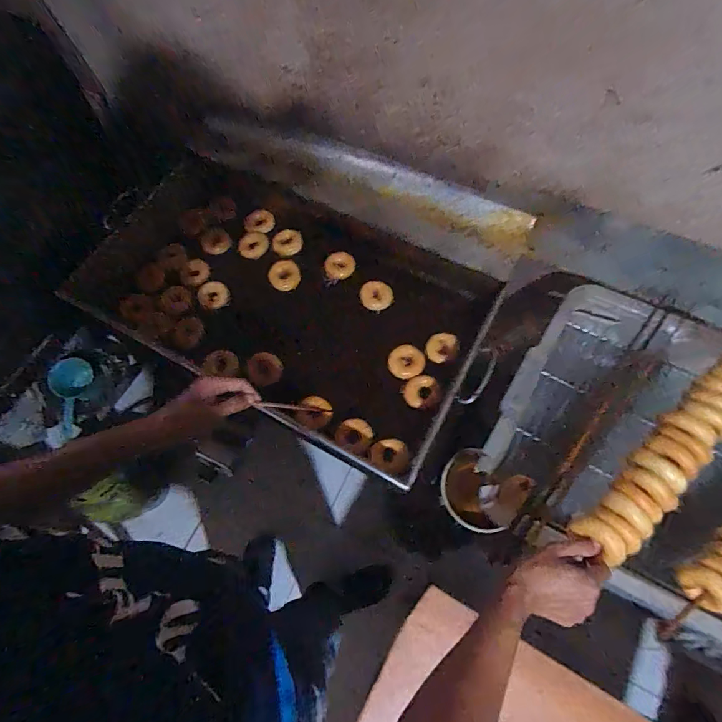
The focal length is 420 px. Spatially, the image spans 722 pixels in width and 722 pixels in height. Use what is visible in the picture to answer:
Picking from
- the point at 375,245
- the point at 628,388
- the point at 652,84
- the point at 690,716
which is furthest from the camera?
the point at 690,716

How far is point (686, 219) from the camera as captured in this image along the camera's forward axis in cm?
71.7

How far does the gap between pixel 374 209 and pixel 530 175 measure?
33.3 cm

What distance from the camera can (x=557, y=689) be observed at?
2.271 feet

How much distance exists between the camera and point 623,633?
1.33 meters

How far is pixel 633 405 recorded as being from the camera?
841 mm

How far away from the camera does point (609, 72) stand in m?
0.60

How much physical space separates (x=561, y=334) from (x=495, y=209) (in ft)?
0.97

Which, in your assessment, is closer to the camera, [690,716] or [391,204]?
[391,204]

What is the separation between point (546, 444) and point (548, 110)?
0.61 meters

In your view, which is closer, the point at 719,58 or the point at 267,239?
the point at 719,58

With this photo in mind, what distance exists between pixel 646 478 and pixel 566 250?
0.47 m

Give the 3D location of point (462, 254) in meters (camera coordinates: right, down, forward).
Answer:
(0.221, -0.234, 0.916)

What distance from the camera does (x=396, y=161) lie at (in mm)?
869

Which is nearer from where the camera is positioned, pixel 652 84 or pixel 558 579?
pixel 558 579

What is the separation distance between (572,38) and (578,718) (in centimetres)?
102.1

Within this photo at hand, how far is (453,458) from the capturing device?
1.04 metres

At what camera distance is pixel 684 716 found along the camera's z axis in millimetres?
1129

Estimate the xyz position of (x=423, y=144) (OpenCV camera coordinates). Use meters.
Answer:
(0.122, -0.424, 0.824)

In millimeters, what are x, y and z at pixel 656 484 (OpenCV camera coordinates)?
(403, 168, 573)

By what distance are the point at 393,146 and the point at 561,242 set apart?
0.39 meters

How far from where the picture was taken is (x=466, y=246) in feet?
2.97

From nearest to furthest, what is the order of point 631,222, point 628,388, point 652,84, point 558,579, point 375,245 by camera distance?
point 558,579 < point 652,84 < point 631,222 < point 628,388 < point 375,245
